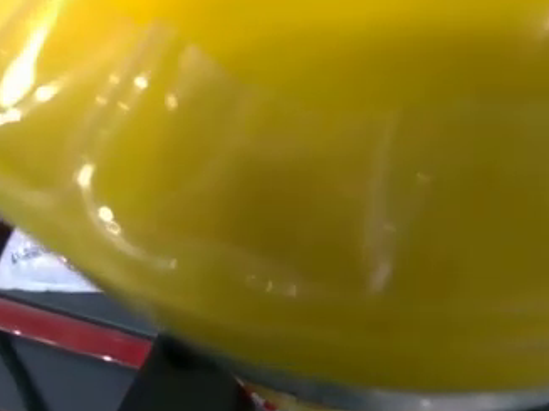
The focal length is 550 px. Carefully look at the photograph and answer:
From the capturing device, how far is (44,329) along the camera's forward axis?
66.5cm

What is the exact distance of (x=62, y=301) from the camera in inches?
25.97

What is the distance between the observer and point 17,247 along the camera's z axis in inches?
26.61

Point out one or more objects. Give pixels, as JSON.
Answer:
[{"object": "can", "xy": [361, 141]}]

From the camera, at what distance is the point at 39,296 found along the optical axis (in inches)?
26.03

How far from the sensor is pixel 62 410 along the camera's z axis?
95.9 cm
